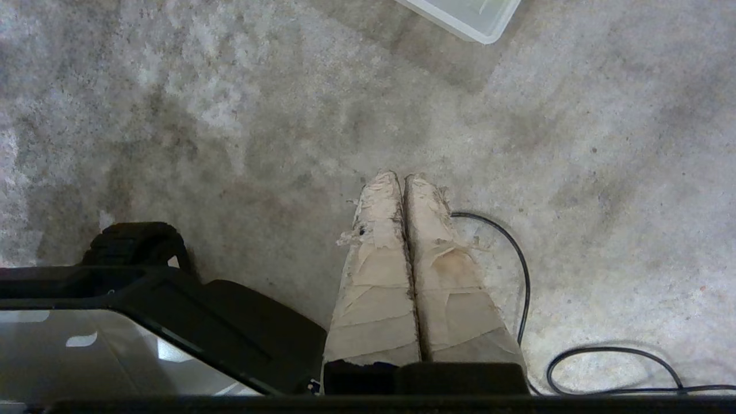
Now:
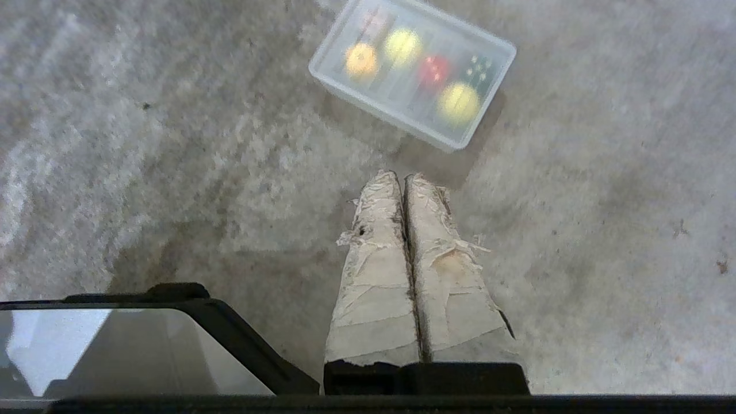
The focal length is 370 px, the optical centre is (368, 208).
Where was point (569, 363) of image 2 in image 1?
[583, 294]
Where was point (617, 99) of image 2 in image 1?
out of view
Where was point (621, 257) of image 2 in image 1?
[670, 180]
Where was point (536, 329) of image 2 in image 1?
[552, 259]
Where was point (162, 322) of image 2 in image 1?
[92, 326]
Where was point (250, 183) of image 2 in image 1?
[201, 88]
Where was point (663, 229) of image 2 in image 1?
[735, 144]
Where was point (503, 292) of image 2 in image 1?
[521, 221]
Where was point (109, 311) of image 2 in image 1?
[19, 313]
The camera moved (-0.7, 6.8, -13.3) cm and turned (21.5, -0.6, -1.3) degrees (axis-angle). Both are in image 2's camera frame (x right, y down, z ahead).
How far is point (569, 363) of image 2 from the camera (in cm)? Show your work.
Match in image 1: (583, 294)
Lens distortion: small
Corrected for the turn = (583, 294) rotated by (-21.5, 0.6, 1.3) degrees = (625, 471)
Disparity in y = 471 - 363 = 108 px
Pixels from centre = 471 - 208 = 263 px
Depth = (focal length × move down - pixels from centre × move ahead) / disparity = (370 × 6.8 - 263 × (-13.3)) / 108 = (2516 - (-3497.9)) / 108 = 6013.9 / 108 = 55.7 cm
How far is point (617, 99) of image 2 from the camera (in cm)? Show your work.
Match in image 1: out of view, so can't triangulate
Depth by eye ≈ 60.2 cm
